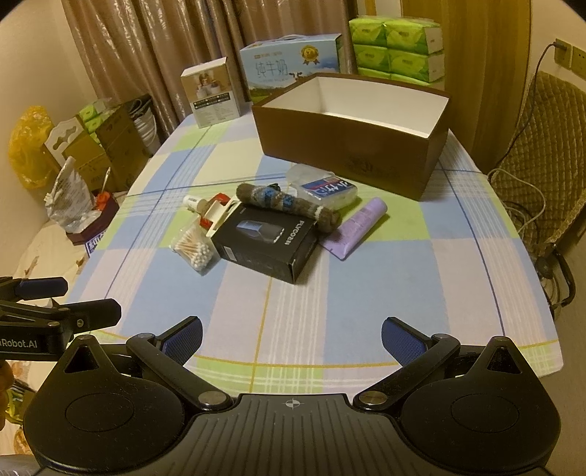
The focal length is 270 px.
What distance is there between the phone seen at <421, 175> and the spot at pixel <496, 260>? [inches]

This image doesn't seem to have a phone in it.

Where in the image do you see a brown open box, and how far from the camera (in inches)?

<347, 146>, 16.5 inches

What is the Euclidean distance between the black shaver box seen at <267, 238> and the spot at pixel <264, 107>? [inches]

10.9 inches

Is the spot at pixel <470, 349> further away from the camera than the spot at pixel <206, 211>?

No

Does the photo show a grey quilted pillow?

No

